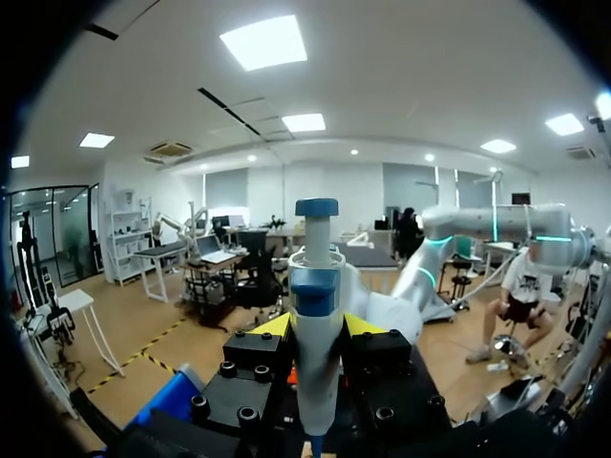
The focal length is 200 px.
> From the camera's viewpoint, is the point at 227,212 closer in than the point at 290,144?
no
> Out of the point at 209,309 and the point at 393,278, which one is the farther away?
point at 393,278
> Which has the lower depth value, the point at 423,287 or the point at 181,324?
point at 423,287
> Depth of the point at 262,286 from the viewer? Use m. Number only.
1.64
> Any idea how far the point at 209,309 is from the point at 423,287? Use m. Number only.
2.62
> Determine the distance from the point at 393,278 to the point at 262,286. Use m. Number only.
2.80
